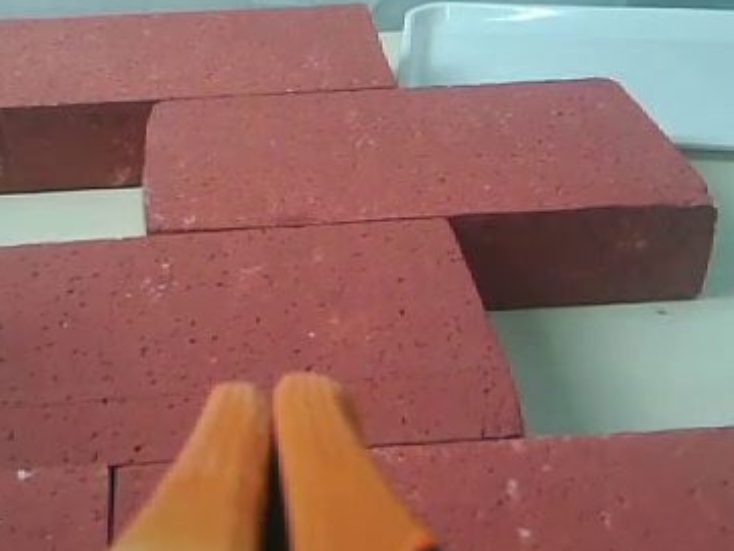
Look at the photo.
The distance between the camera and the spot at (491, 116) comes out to 48 centimeters.
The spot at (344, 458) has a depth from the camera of 10 centimeters.
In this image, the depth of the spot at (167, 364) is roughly 33 centimeters.
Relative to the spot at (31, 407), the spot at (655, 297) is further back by 13 centimeters.
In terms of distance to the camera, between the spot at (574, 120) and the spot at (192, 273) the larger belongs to the spot at (574, 120).
